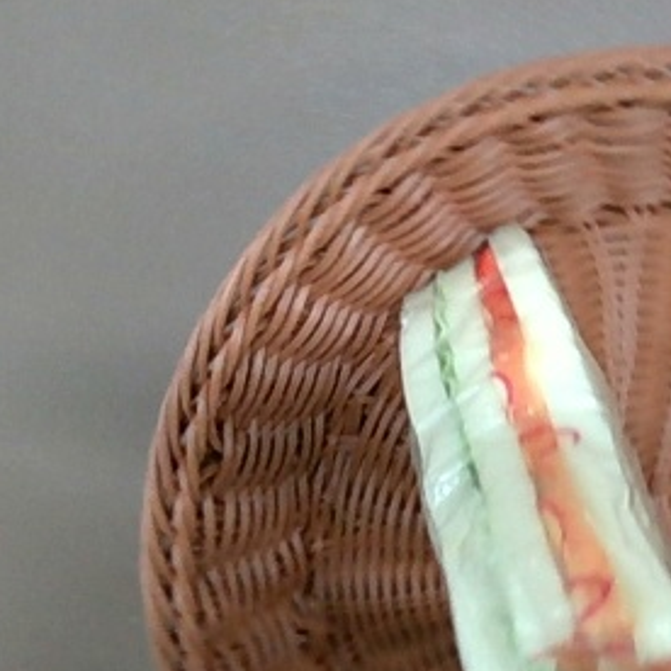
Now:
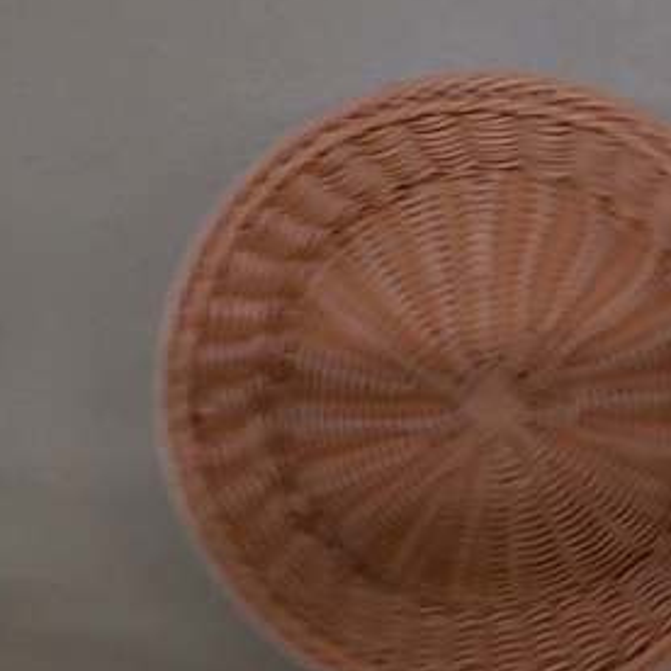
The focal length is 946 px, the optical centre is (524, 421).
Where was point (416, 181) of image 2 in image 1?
[636, 206]
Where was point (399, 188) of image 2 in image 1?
[607, 208]
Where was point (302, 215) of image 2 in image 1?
[462, 201]
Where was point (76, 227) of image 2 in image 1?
[117, 127]
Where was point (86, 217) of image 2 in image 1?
[135, 118]
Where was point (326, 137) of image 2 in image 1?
[554, 95]
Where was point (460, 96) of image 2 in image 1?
out of view
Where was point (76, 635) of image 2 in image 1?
out of view
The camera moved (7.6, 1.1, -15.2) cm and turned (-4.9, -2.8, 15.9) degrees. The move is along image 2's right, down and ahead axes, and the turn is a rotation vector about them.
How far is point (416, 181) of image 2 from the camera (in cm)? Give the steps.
In image 1: (636, 206)
Lens distortion: small
With the camera's turn undone = (636, 206) rotated by (4.9, 2.8, -15.9) degrees = (609, 89)
Shift in x = 609 − 416 = 193 px
Pixels from centre = 609 − 524 = 85 px
Depth = (focal length × move right − pixels from centre × move ahead) / shift = (946 × 7.6 − 85 × (-15.2)) / 193 = (7189.6 − (-1292)) / 193 = 8481.6 / 193 = 43.9 cm
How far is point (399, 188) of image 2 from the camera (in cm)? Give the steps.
In image 1: (607, 208)
Lens distortion: small
With the camera's turn undone = (607, 208) rotated by (4.9, 2.8, -15.9) degrees = (581, 99)
Shift in x = 581 − 399 = 182 px
Pixels from centre = 581 − 524 = 57 px
Depth = (focal length × move right − pixels from centre × move ahead) / shift = (946 × 7.6 − 57 × (-15.2)) / 182 = (7189.6 − (-866.4)) / 182 = 8056 / 182 = 44.3 cm
